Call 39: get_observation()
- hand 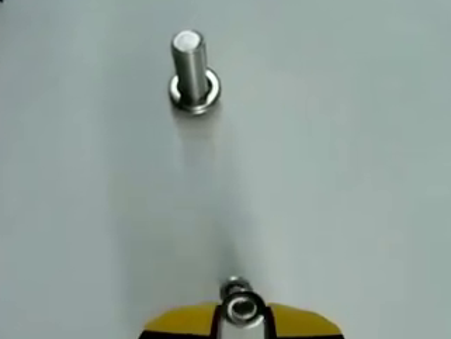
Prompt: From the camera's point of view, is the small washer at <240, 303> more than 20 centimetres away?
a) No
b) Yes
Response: a) No

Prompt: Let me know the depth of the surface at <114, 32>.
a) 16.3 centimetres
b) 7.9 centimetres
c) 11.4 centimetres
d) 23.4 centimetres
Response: d) 23.4 centimetres

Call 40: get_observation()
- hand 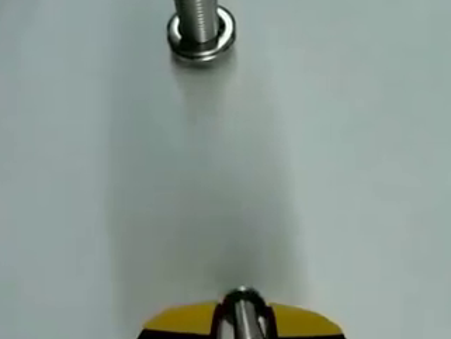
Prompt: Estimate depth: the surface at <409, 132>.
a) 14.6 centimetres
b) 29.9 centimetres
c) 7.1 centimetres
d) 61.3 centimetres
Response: a) 14.6 centimetres

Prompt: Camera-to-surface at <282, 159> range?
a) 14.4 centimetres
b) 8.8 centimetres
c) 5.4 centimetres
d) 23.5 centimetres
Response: a) 14.4 centimetres

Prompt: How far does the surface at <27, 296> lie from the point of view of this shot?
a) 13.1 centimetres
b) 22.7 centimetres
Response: a) 13.1 centimetres

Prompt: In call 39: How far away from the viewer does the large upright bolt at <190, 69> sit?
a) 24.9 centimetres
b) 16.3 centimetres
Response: b) 16.3 centimetres

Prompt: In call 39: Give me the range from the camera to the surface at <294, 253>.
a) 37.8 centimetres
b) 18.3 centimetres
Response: b) 18.3 centimetres

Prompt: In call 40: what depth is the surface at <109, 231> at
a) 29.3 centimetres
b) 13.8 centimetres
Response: b) 13.8 centimetres

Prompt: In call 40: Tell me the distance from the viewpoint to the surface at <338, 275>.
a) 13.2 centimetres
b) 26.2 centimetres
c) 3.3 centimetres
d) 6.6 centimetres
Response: a) 13.2 centimetres

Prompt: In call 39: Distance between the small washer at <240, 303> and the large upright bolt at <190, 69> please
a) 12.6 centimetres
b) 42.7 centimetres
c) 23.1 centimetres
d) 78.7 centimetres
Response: a) 12.6 centimetres

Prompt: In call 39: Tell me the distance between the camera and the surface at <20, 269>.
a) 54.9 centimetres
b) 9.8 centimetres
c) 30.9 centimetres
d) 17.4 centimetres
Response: d) 17.4 centimetres

